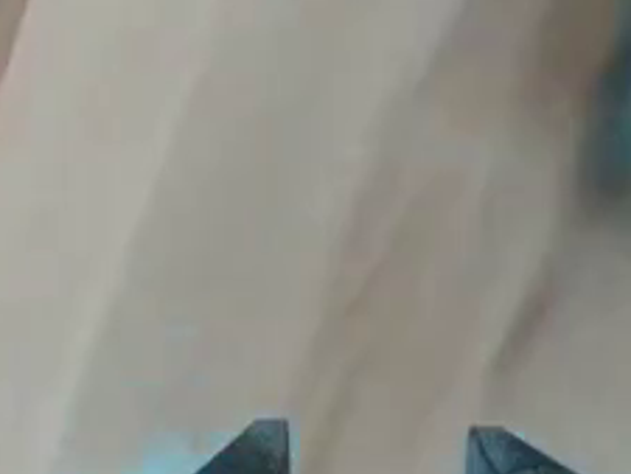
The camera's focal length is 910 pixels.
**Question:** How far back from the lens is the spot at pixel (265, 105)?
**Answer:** From the viewpoint of this photo, the spot at pixel (265, 105) is 216mm away.

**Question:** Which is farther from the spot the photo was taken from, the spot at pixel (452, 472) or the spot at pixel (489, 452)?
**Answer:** Given the spot at pixel (452, 472) and the spot at pixel (489, 452), the farther one from the lens is the spot at pixel (452, 472).

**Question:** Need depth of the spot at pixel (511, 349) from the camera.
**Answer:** In camera coordinates, the spot at pixel (511, 349) has a depth of 208mm.

